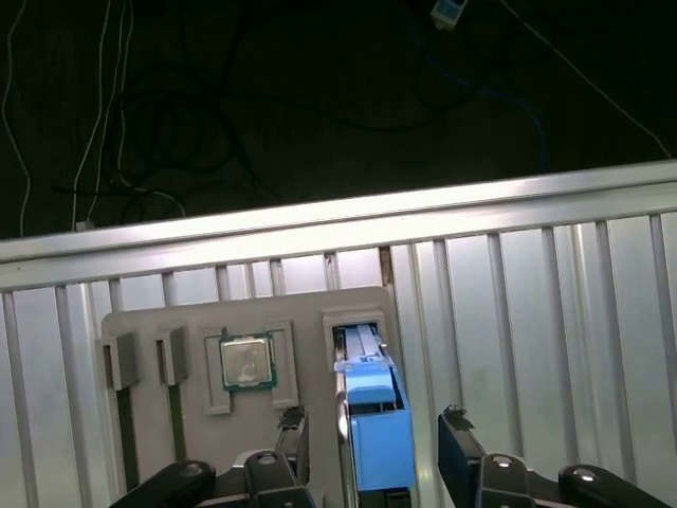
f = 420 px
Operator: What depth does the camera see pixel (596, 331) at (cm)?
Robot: 30.3 centimetres.
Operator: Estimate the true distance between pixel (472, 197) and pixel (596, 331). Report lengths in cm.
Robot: 13.4 centimetres.
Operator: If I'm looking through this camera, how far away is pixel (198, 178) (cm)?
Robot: 113.6 centimetres.
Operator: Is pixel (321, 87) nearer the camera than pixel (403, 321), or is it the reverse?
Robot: Pixel (403, 321).
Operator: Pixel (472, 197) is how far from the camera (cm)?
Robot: 30.2 centimetres.
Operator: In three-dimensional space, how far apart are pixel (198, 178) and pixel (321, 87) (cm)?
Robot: 41.4 centimetres.
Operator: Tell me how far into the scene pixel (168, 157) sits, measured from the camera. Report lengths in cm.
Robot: 113.8 centimetres.
